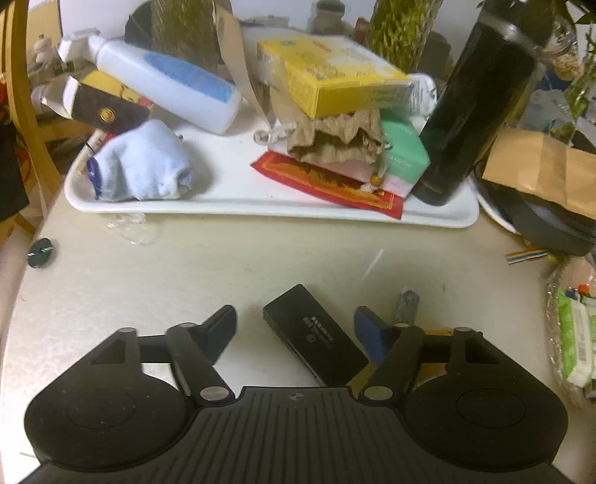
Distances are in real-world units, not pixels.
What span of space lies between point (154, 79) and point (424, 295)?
30.6 cm

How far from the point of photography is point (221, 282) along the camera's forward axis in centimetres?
18.5

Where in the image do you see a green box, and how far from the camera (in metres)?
[402,149], 0.204 metres

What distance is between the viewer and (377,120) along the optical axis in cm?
18.5

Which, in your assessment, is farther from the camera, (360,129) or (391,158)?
(391,158)

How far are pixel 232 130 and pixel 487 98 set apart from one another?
0.808 ft

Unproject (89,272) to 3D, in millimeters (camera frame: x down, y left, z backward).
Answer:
(19, 158, -168)

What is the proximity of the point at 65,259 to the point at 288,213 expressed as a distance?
0.190 m

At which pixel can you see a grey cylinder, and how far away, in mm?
[406,302], 186 mm

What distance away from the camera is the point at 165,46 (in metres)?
0.227

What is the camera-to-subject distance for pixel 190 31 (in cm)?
22.2

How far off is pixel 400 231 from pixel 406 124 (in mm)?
104

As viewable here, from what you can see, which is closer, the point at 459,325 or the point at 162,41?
the point at 459,325

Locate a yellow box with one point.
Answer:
(328, 75)

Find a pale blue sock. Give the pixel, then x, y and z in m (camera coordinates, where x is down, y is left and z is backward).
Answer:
(145, 164), at (-0.064, 0.114, -0.182)

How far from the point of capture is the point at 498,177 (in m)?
0.214

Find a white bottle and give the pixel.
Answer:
(164, 82)

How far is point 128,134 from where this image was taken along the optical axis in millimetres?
182

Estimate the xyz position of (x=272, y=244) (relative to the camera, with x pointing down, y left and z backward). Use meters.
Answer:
(-0.003, 0.018, -0.208)

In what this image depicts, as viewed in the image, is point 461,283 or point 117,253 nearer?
point 117,253

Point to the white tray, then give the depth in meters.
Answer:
(261, 209), 0.201 meters

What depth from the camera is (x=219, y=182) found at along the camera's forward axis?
227 mm

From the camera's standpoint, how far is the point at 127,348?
0.074 metres
